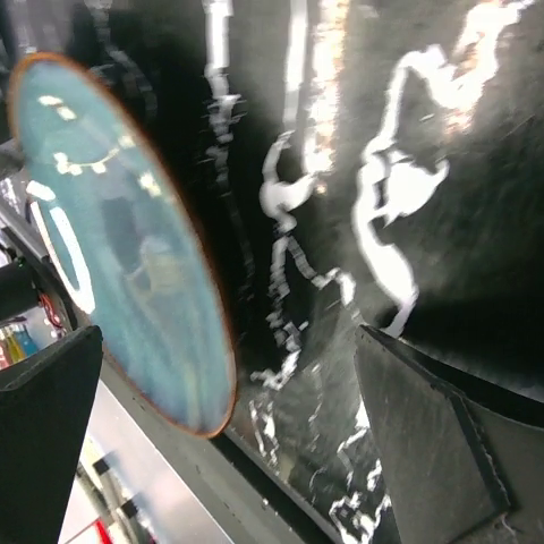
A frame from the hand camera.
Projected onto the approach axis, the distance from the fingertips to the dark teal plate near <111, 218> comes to 118 millimeters.
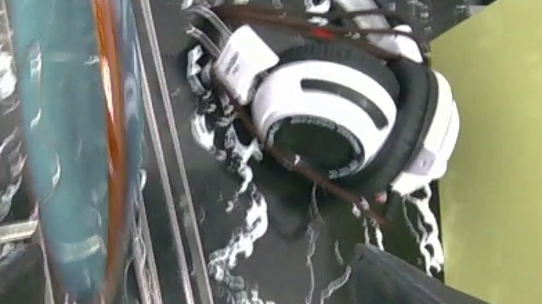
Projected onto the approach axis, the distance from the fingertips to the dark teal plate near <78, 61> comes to 53 millimeters.
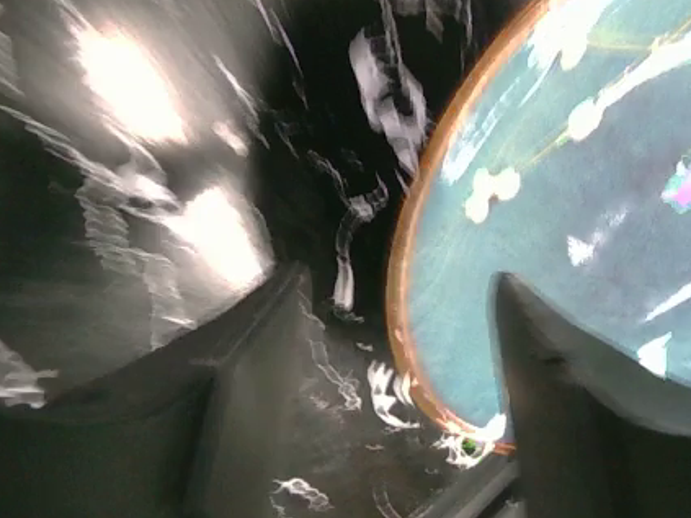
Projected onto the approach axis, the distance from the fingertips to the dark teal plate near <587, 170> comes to 58 millimeters.
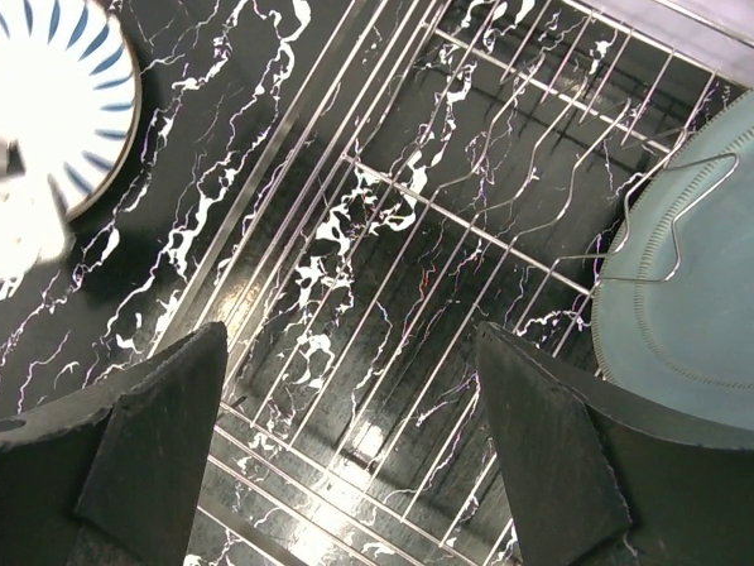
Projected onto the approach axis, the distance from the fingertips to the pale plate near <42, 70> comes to 294 millimeters.
